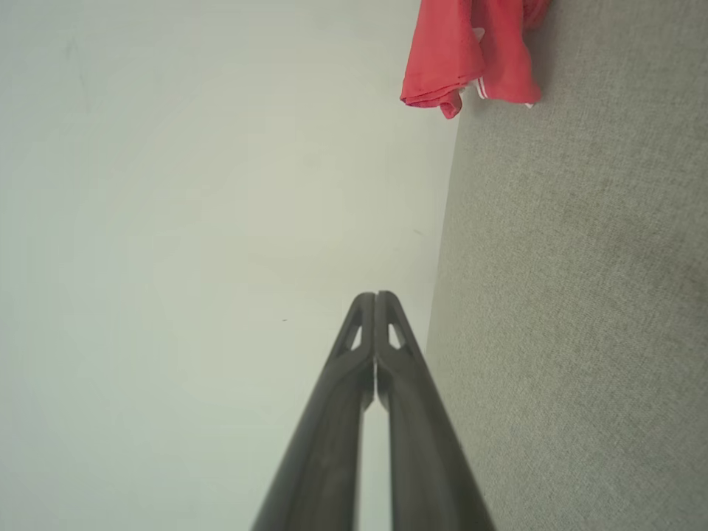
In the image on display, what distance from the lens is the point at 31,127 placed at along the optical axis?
0.475 meters

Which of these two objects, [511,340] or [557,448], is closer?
[557,448]

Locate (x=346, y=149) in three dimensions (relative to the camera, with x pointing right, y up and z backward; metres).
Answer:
(-0.008, 0.155, -0.503)

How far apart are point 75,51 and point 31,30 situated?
51 millimetres

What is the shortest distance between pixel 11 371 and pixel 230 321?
0.334 meters

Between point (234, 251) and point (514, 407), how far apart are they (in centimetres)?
42.2

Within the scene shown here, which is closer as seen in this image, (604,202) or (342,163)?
(604,202)

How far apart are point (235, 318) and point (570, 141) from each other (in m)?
0.498

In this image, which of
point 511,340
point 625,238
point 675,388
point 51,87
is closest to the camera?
point 675,388

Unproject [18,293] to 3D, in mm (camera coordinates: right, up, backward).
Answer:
(-468, -40, -535)

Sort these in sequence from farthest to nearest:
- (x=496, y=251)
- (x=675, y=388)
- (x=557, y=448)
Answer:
(x=496, y=251) > (x=557, y=448) > (x=675, y=388)

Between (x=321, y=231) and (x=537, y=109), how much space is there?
1.128 ft

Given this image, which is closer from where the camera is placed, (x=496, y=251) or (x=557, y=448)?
(x=557, y=448)

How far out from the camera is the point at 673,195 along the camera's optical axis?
5.23 inches

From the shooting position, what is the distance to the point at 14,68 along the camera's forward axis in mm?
455

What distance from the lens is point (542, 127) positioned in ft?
0.768

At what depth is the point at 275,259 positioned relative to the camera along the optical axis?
1.782 ft

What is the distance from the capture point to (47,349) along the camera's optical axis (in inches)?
21.91

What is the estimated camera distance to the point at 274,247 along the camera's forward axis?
537mm

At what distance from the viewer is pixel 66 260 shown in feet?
1.714

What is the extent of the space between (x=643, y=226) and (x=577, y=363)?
0.077 meters

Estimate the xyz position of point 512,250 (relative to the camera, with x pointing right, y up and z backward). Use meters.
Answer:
(0.117, 0.012, -0.259)

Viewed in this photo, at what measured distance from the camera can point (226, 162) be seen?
499 millimetres
